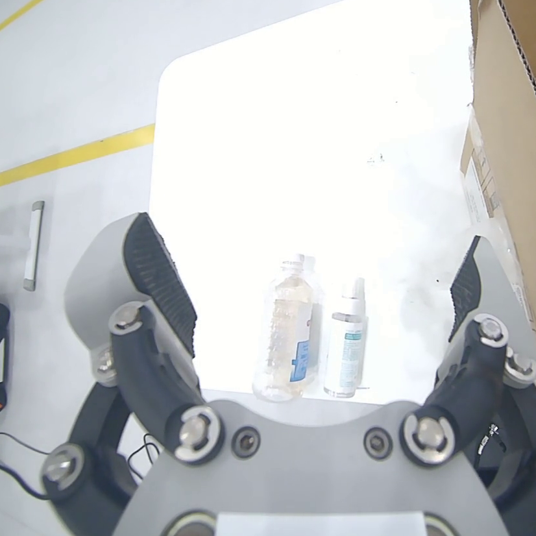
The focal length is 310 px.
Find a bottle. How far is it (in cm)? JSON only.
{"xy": [283, 348], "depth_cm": 38.5}
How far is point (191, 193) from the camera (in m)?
0.512
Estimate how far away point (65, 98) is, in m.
1.652
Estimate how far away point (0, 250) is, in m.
1.709
